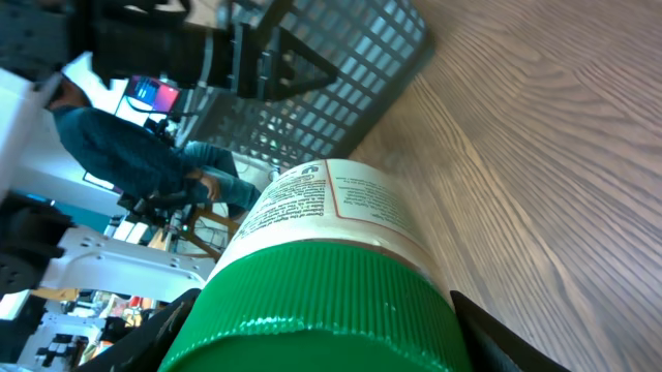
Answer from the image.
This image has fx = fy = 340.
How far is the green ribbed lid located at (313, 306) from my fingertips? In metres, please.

0.036 m.

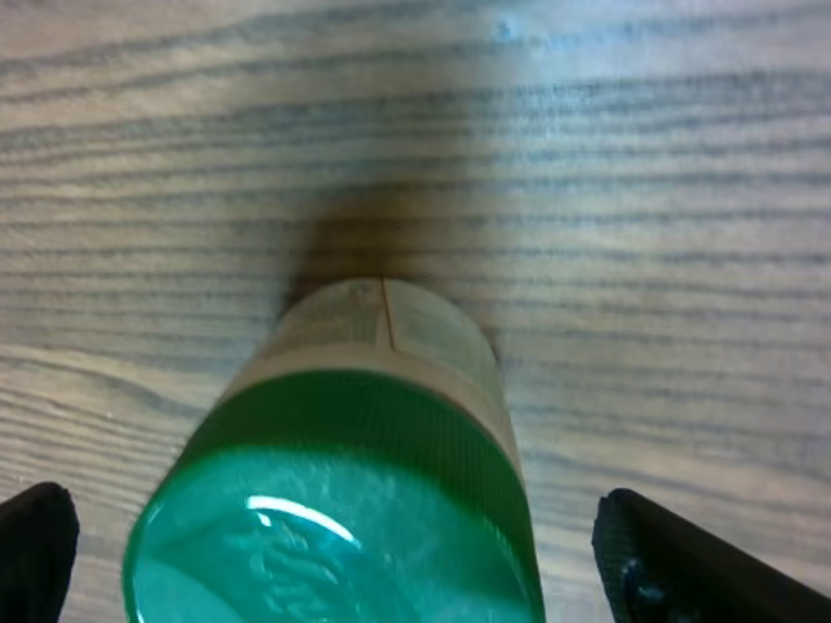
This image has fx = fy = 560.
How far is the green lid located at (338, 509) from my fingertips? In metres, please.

0.022 m.

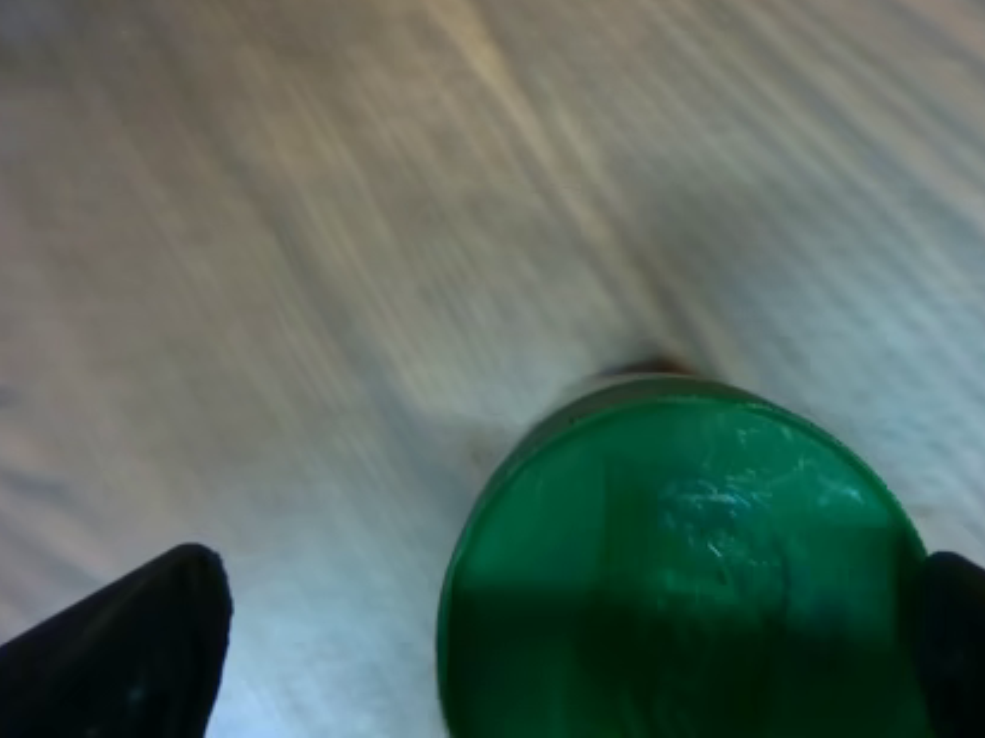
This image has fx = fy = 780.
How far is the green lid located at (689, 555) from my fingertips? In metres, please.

0.015 m.

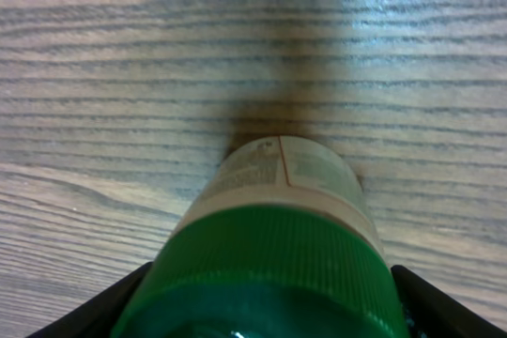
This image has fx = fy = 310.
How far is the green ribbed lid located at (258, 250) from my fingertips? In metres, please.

0.038 m.

